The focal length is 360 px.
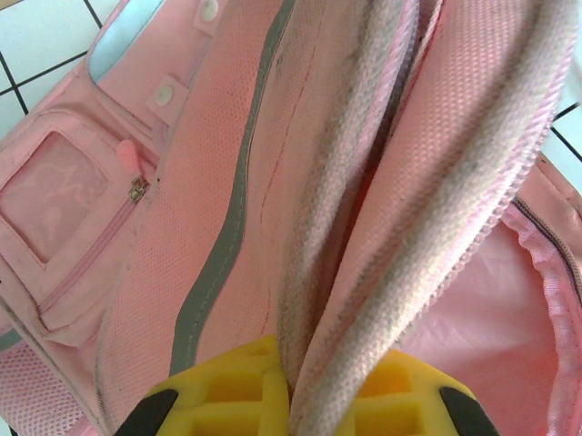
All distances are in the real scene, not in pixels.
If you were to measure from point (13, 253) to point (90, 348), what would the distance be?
0.111 meters

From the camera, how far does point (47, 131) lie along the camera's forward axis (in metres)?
0.322

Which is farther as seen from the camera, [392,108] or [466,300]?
[466,300]

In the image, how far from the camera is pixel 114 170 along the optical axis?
30.9 centimetres

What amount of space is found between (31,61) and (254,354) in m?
0.416

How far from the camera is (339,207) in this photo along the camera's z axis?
0.232ft

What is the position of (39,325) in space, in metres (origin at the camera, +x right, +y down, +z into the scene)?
(-0.189, 0.080, 0.268)

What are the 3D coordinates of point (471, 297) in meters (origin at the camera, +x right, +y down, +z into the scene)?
(0.138, 0.059, 0.270)

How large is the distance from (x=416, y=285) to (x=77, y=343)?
0.277m

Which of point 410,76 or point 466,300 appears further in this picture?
point 466,300

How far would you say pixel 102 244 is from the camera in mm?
291

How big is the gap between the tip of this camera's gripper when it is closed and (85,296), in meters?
0.241

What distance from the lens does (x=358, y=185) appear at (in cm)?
7.1

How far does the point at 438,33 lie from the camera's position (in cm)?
6.7

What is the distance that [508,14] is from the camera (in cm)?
6.2

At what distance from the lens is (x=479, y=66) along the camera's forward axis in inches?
2.45

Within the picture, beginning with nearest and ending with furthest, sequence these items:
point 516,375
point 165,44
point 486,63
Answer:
1. point 486,63
2. point 516,375
3. point 165,44

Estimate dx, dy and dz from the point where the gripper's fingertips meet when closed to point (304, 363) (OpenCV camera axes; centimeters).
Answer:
(0.1, -0.9, -3.0)

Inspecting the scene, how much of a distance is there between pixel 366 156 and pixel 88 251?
0.286 m

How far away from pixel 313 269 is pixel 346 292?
1.0cm

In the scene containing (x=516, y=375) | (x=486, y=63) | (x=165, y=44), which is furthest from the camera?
(x=165, y=44)

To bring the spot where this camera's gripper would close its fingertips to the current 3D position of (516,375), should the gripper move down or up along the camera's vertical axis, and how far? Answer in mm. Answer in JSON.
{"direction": "down", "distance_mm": 76}

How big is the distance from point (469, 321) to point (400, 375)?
0.233 m

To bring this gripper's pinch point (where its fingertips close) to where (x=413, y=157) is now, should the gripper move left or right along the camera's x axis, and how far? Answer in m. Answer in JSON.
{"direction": "right", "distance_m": 0.020}

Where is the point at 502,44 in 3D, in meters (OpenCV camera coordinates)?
(0.037, -0.031, 0.062)

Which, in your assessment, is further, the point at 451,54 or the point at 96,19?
the point at 96,19

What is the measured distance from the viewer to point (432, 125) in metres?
0.063
